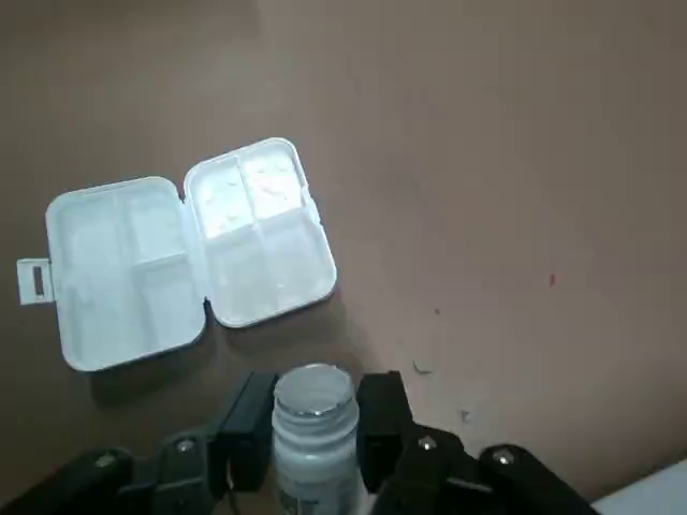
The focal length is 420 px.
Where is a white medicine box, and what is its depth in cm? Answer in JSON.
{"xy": [140, 256], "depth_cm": 24.7}
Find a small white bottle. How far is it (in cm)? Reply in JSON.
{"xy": [316, 407], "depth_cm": 11.9}
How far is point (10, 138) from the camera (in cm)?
28.4
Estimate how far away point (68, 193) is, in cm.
24.7
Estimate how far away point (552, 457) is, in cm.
23.3
